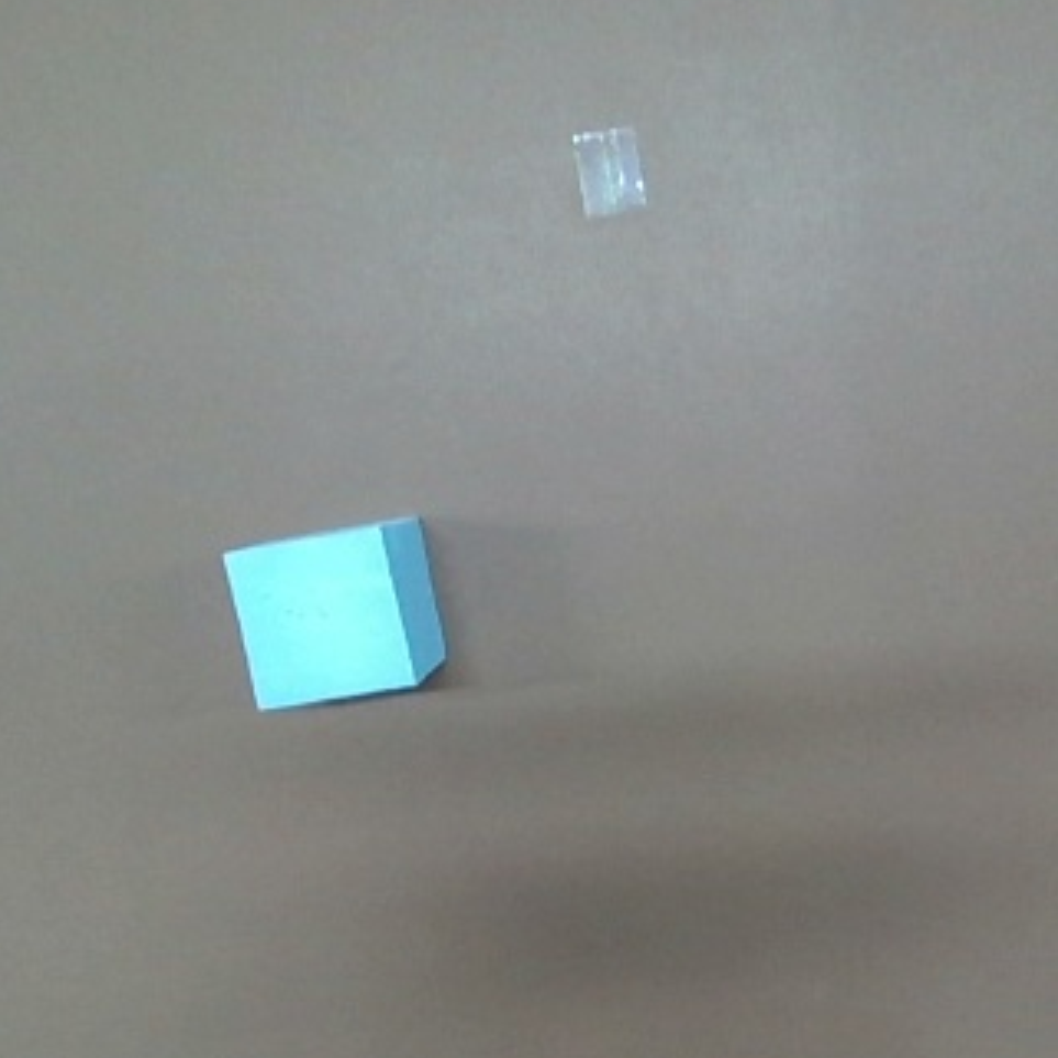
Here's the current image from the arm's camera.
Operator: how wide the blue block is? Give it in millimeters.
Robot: 73 millimetres.
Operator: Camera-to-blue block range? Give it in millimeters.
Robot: 460 millimetres.
